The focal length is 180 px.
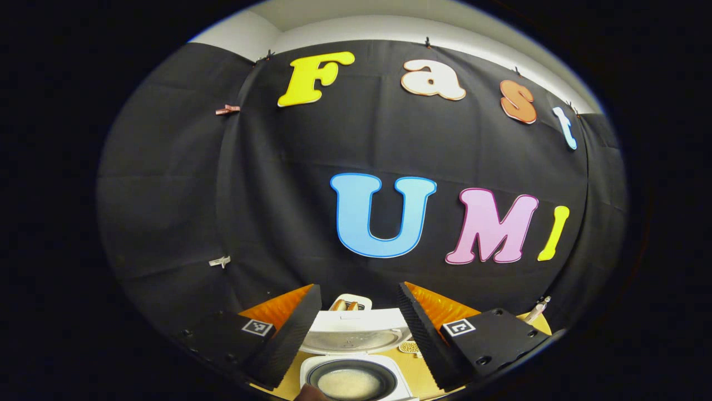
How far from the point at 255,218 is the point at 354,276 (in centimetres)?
45.5

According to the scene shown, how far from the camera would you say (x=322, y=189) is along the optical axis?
0.570 metres

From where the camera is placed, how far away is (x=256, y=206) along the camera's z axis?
60.7cm

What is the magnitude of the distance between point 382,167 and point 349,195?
143mm

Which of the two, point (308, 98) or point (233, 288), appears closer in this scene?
point (308, 98)

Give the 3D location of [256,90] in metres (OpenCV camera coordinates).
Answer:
(-0.443, -0.567, 0.533)

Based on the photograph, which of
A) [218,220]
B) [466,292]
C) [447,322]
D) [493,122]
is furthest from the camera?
[218,220]

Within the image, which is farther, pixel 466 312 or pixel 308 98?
pixel 308 98

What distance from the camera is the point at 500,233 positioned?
1.521ft

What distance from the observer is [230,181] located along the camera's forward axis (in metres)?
0.578

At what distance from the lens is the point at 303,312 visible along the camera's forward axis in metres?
0.093

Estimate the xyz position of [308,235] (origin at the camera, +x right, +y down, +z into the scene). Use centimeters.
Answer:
(-17.0, 12.6, 60.3)

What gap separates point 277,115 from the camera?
0.549 m

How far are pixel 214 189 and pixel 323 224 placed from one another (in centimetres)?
48.6

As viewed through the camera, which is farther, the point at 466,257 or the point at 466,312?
the point at 466,257

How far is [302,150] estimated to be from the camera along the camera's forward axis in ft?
1.835

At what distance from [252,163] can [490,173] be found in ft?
2.774

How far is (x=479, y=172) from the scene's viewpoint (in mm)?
462

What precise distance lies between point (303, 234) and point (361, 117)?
49.1 cm

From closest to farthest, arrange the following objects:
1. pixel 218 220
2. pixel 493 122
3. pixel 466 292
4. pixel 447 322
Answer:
pixel 447 322
pixel 493 122
pixel 466 292
pixel 218 220

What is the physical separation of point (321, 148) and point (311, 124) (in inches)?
4.36

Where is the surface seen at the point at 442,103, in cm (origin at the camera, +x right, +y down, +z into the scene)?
(28.1, -37.5, 45.0)

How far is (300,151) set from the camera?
562 millimetres
